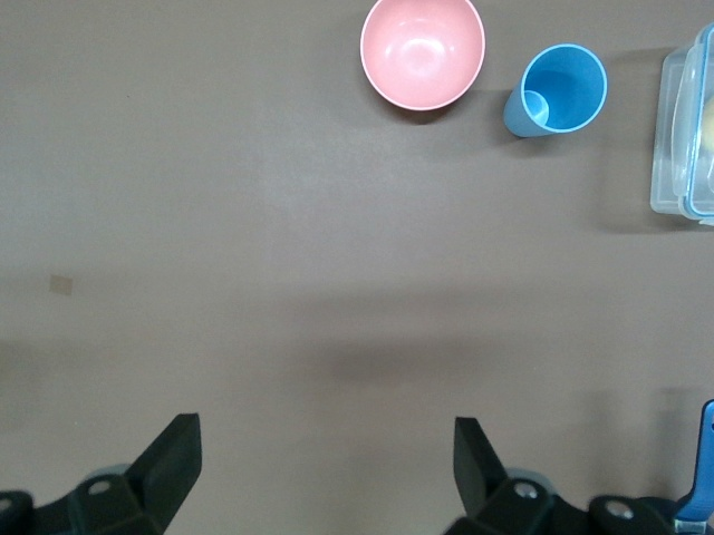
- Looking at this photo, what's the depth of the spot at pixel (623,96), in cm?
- Roughly 51.4 centimeters from the viewpoint.
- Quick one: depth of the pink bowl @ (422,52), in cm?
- Approximately 50.5 centimeters.
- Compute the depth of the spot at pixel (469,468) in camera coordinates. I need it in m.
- 0.127 meters or so.
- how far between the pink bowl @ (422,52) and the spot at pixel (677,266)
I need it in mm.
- Estimated: 412 millimeters.
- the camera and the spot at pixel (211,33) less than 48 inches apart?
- yes
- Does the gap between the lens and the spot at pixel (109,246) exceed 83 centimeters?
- no
